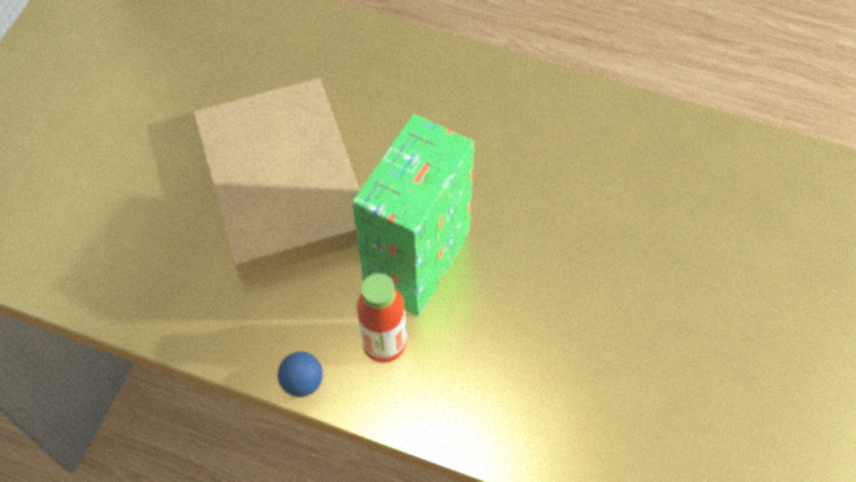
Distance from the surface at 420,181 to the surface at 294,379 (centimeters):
23.0 cm
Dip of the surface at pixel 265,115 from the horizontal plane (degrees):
0 degrees
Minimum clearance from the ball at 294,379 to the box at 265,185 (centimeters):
11.0 cm
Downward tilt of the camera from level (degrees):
61 degrees
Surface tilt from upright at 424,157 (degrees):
90 degrees
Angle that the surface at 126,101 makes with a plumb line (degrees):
90 degrees
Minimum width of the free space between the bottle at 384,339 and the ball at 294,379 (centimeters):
4.7 cm
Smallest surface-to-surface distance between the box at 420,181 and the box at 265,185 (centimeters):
2.1 cm
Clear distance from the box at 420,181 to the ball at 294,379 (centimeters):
9.7 cm
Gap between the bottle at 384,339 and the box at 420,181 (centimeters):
1.9 cm
